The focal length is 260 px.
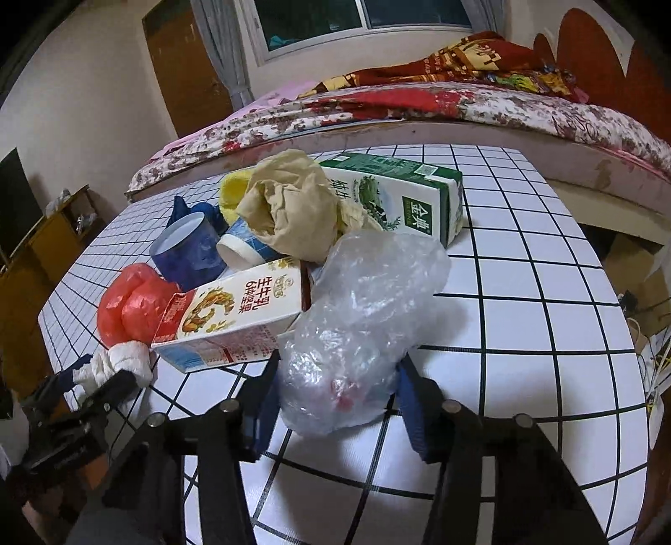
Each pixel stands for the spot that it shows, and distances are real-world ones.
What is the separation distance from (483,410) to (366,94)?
545 millimetres

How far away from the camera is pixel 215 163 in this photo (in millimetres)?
561

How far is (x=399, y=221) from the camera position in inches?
7.58

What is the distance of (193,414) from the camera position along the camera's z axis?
0.433 ft

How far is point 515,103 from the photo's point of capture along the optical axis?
312 millimetres

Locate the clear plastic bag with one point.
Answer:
(360, 327)

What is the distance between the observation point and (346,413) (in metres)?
0.10

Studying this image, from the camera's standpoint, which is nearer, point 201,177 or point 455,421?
point 455,421

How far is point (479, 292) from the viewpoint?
0.15m

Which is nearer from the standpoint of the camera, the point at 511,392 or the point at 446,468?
the point at 446,468

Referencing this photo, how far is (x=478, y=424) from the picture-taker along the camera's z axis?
0.06 m

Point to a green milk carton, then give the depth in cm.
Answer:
[402, 197], 17.4 cm

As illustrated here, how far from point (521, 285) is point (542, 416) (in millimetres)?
89

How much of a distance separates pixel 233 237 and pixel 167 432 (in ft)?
0.44

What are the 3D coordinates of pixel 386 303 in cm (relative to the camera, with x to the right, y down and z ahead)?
(1.9, 0.6, 9.8)

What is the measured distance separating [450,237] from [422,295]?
0.10 m

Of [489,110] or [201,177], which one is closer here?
[489,110]

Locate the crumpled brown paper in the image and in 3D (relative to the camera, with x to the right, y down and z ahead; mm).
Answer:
(289,206), at (-26, -44, 131)

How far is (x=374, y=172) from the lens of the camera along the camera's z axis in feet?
0.60

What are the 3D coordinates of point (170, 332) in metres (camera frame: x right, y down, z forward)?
(-0.108, 0.028, 0.140)
